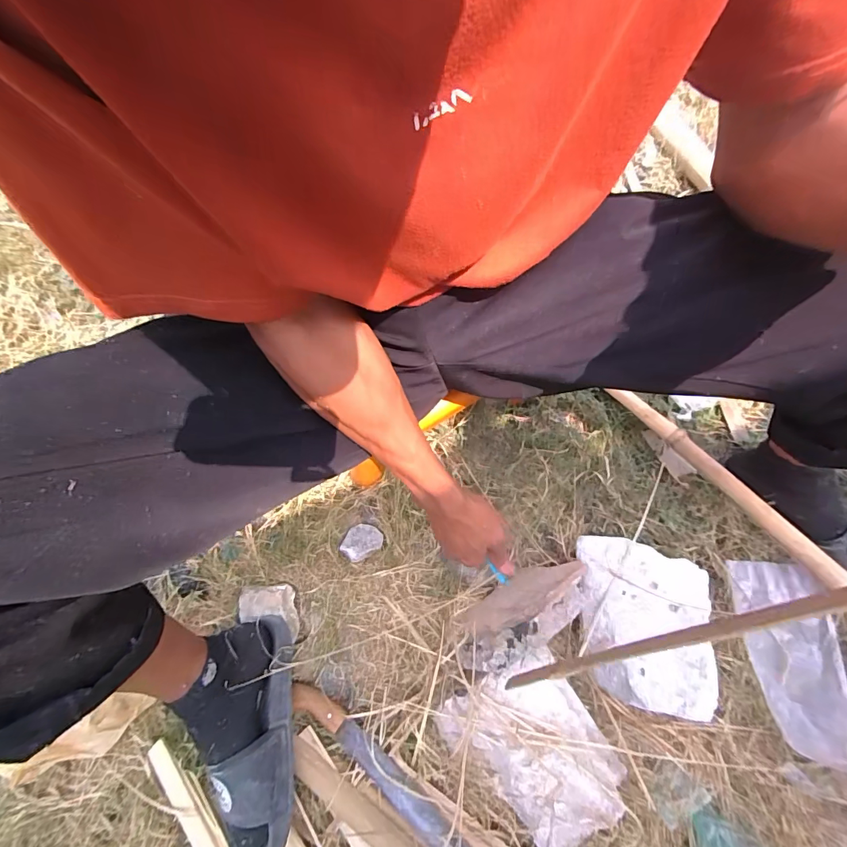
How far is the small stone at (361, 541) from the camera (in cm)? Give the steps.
Opposite edges: (341, 554), (379, 529)
Actual span ≈ 6.8 cm
Span in pixels = √((379 − 341)² + (554 − 529)²) = 45 px
Focal length ≈ 420 px
Distance from the camera = focal length × actual span / span in pixels = 420 × 6.8 / 45 = 63.5 cm
